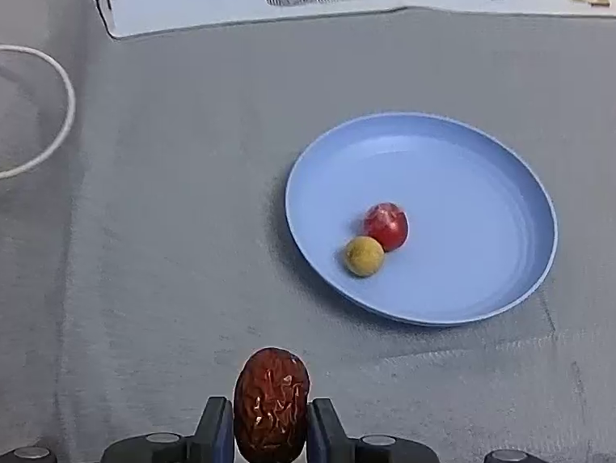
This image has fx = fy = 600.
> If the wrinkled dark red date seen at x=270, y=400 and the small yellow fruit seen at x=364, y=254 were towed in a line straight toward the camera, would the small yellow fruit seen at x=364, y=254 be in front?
No.
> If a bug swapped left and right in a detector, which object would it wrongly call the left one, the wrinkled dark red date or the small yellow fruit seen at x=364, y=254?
The small yellow fruit.
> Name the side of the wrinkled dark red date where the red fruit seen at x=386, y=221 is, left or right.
Right.
